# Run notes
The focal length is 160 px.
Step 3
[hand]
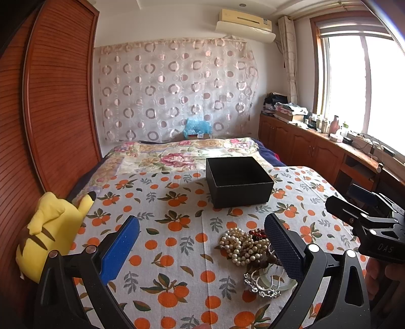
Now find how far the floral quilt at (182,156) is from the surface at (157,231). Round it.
102 centimeters
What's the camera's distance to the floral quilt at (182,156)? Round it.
125 centimeters
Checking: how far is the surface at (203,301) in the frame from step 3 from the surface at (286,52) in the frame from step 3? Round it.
256 centimeters
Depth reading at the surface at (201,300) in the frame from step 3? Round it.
15 centimeters
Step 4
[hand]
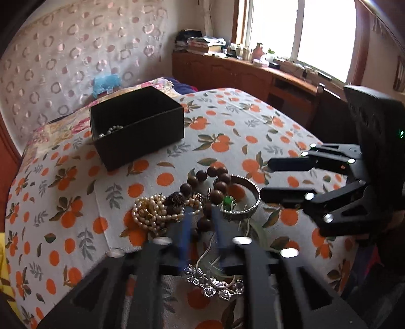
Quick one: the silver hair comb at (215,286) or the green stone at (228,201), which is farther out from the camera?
the green stone
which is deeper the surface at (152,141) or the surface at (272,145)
the surface at (272,145)
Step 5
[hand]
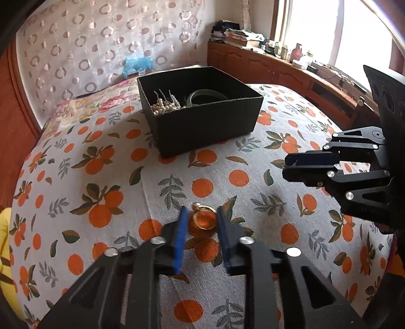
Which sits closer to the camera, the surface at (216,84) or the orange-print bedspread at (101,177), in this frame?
the orange-print bedspread at (101,177)
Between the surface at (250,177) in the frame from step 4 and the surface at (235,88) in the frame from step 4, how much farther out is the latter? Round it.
114 centimeters
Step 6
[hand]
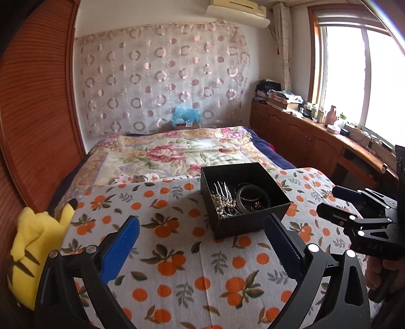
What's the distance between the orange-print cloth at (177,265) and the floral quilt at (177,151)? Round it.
95 centimeters
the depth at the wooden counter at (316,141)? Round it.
114 centimeters
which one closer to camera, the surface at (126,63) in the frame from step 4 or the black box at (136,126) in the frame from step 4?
the black box at (136,126) in the frame from step 4
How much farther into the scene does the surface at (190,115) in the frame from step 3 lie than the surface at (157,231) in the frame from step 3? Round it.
181 centimeters
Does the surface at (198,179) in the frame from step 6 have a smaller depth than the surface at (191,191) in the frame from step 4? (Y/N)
N
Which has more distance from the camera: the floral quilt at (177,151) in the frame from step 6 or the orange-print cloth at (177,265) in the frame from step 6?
the floral quilt
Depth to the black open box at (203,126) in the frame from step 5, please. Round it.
15 centimeters
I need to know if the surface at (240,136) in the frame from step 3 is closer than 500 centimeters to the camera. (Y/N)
Y
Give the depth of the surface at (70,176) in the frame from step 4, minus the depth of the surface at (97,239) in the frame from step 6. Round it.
-3 centimeters
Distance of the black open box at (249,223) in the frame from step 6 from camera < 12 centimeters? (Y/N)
N
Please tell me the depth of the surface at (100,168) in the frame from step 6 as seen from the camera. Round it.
82 centimeters
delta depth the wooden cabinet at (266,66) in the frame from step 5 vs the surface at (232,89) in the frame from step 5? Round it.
93 centimeters
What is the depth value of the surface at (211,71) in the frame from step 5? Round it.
22 centimeters
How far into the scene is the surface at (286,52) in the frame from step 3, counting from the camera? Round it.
144 centimeters
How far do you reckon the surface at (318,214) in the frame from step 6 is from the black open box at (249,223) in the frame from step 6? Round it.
11 centimeters
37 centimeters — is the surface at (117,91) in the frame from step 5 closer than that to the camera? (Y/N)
N
